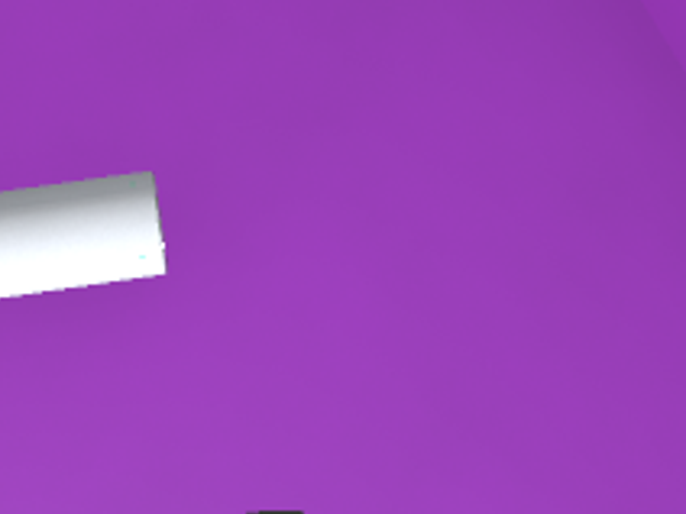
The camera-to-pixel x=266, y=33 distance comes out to 22.4 cm.
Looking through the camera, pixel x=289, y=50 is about 22.4 cm away.
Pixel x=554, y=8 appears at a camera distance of 23.4 cm.
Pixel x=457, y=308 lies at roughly 22.4 cm from the camera.
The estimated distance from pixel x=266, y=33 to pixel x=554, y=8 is 6.6 cm.
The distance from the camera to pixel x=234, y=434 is 21.5 cm.
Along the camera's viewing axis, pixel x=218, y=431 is 21.5 cm out.
